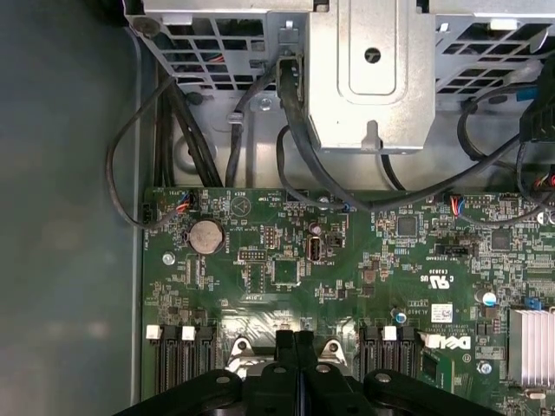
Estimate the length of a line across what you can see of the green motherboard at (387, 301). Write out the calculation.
Physical span ≈ 24.8 cm
Edge pixels: (143, 292), (549, 308)
Span in the image = √((549 − 143)² + (308 − 292)²) = 406 px
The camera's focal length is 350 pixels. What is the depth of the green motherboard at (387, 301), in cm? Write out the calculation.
Depth = focal length × physical span ÷ span in the image = 350 × 24.8 ÷ 406 = 21.4 cm
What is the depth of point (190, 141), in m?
0.220
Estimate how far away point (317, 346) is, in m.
0.209
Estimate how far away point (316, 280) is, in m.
0.211
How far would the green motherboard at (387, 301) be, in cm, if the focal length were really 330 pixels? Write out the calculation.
Depth = focal length × physical span ÷ span in the image = 330 × 24.8 ÷ 406 = 20.2 cm
